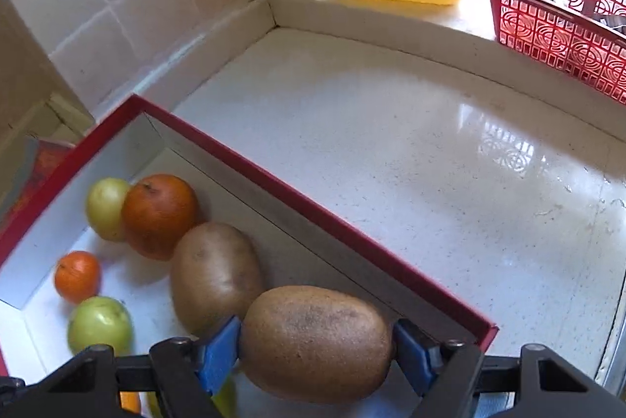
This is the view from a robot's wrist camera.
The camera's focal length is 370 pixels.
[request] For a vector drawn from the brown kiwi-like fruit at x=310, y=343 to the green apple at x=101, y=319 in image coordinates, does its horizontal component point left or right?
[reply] left
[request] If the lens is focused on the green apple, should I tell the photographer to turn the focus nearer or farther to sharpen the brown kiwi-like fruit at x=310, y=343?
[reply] nearer
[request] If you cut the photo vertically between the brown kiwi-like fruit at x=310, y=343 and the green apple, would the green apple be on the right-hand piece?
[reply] no
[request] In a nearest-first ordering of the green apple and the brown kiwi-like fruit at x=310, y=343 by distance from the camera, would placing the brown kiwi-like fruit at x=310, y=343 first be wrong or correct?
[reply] correct
